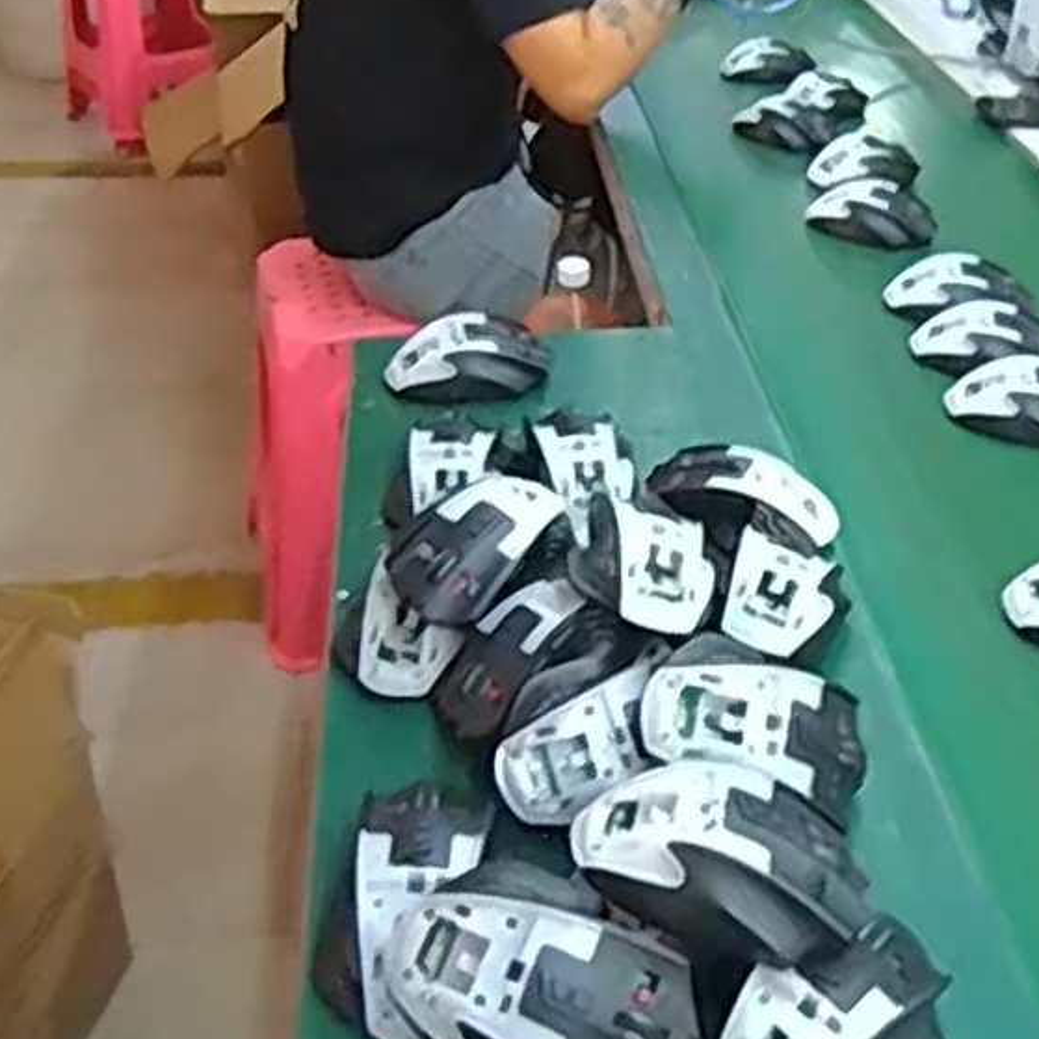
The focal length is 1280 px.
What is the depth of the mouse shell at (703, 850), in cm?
52.1
